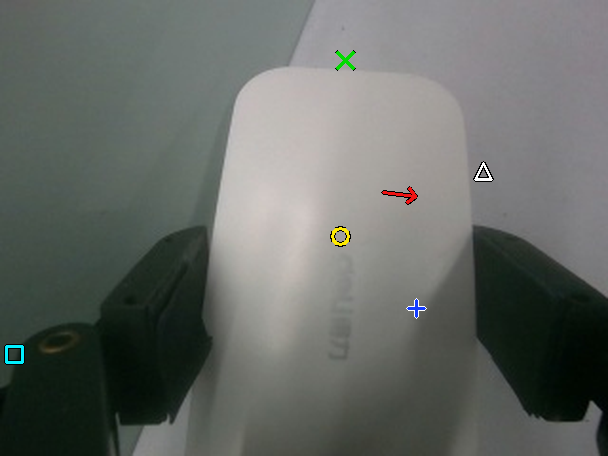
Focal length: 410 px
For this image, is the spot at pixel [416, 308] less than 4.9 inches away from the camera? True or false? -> True
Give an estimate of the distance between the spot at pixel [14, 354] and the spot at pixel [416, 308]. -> Estimated: 5 inches.
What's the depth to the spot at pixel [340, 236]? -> The spot at pixel [340, 236] sits about 3 inches away.
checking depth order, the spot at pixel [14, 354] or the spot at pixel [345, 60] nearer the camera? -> The spot at pixel [14, 354] sits closer.
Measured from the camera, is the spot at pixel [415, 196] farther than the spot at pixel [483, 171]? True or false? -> False
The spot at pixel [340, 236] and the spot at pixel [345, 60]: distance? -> The distance is about 3 inches.
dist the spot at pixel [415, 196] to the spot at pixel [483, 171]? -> Around 2 inches, point to point.
